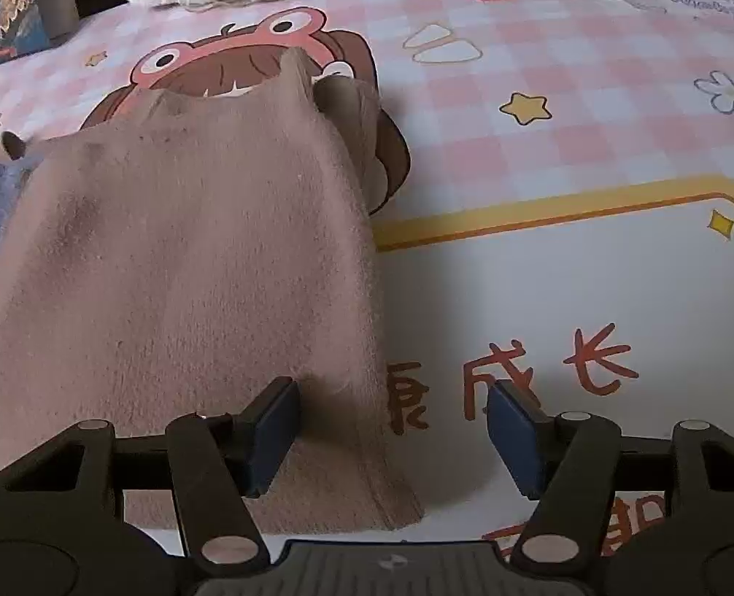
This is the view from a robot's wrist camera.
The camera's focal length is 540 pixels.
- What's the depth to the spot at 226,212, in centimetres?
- 17.9 centimetres
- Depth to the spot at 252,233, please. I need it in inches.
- 6.7 inches
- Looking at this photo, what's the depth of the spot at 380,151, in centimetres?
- 24.8 centimetres
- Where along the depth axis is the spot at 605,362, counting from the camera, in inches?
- 6.9 inches
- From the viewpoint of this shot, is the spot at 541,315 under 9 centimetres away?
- nope
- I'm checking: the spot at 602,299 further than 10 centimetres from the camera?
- yep
